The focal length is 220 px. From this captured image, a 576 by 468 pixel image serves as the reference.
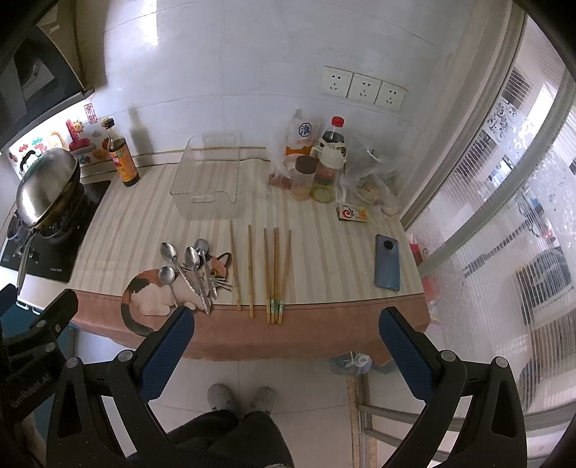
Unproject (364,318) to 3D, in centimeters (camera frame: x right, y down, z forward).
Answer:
(16.3, 15.6, 44.4)

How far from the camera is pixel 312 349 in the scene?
0.441m

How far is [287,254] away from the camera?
1.640ft

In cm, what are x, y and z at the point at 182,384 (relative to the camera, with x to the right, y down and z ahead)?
(-55.0, 71.2, 87.7)

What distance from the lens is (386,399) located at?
0.776 meters

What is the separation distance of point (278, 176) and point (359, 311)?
1.330ft

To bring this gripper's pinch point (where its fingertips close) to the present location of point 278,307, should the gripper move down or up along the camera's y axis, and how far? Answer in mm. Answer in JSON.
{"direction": "down", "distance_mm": 87}

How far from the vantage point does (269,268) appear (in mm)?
477

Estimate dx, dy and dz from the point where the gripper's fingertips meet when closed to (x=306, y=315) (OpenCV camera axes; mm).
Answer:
(34, 104, 304)

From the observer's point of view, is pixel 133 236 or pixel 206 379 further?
pixel 206 379

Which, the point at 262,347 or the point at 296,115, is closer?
the point at 262,347

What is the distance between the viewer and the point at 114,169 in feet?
1.884

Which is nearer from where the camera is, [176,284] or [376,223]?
[176,284]

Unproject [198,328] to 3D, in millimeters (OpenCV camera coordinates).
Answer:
(-179, 163, 388)

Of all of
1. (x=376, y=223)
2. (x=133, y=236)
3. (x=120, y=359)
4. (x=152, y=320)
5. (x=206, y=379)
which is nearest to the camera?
(x=120, y=359)

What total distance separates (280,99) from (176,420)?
1.433m

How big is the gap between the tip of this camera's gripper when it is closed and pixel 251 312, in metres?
0.314

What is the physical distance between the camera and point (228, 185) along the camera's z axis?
1.935 feet

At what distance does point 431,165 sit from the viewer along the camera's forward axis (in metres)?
0.535

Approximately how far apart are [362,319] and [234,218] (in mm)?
381

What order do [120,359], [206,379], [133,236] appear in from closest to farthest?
[120,359]
[133,236]
[206,379]

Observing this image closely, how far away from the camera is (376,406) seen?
2.720 ft

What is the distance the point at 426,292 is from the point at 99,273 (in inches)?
38.58

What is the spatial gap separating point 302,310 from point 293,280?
6.7cm

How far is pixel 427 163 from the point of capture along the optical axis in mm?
536

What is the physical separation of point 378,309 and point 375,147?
0.512 meters

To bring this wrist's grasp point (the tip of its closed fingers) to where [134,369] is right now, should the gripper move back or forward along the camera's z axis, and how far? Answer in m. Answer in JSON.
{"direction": "back", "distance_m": 0.071}
